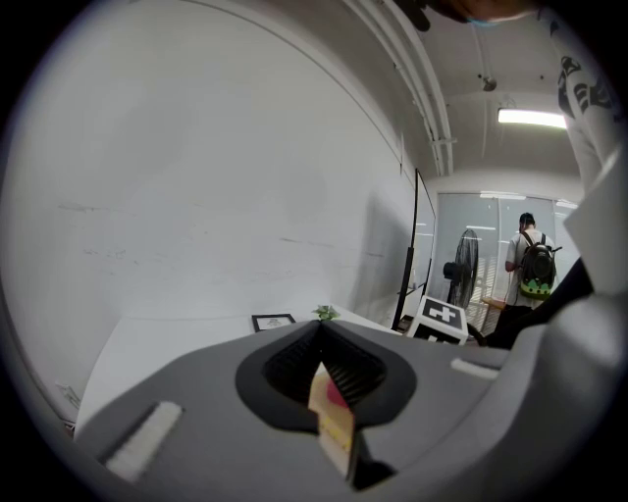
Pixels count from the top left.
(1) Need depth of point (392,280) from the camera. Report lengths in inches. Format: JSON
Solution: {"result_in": 57.4}
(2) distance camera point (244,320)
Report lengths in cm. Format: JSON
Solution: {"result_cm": 45.9}
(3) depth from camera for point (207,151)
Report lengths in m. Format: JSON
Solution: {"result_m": 0.350}
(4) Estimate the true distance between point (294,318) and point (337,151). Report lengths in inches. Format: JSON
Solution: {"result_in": 33.4}
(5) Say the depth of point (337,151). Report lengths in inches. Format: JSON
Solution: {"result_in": 28.0}
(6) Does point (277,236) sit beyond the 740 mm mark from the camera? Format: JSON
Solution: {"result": false}
